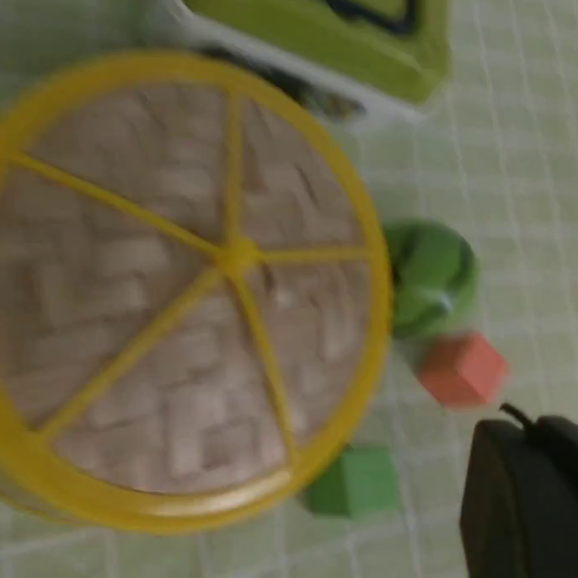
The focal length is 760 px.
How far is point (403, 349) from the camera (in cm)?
46.8
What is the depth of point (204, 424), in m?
0.303
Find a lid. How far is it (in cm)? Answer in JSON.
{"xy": [85, 275], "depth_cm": 29.2}
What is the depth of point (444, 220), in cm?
53.1
